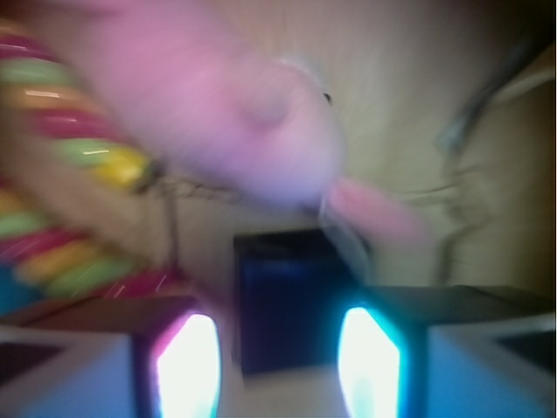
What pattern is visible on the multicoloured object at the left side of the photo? It has repeating bands of pink, green and yellow-orange.
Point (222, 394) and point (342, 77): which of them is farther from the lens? point (222, 394)
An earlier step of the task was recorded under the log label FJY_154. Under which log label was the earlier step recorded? FJY_154
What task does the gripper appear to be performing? Possibly reaching for or moving objects.
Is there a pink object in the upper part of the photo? Yes, a pink object is visible in the upper part of the photo.
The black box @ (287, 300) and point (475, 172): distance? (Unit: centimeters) 8.2
